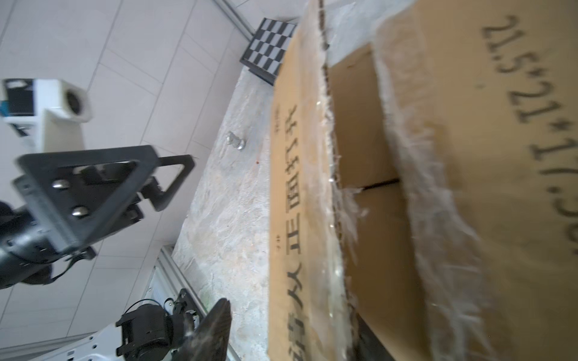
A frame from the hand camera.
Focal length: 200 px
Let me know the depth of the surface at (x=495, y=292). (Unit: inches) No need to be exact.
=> 3
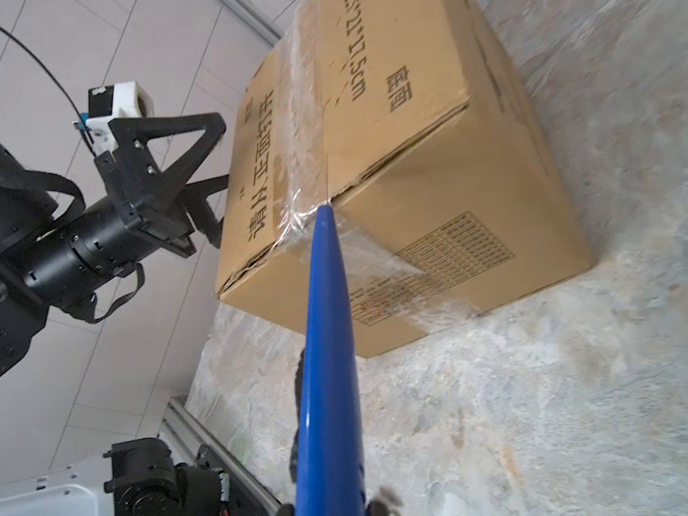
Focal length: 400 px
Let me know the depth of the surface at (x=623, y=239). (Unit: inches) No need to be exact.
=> 11
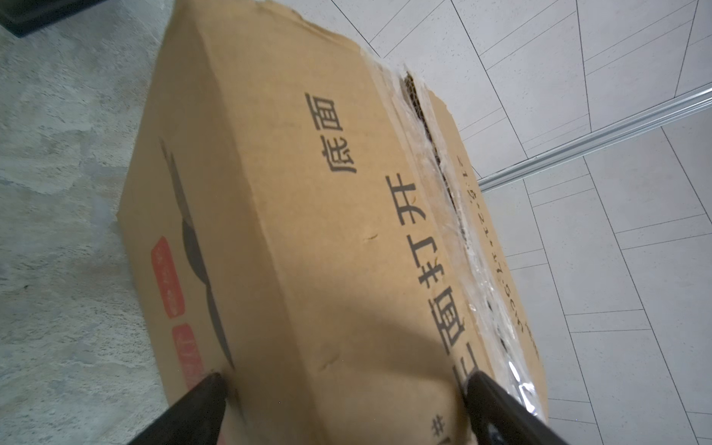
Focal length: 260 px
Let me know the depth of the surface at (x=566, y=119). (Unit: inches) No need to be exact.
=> 25
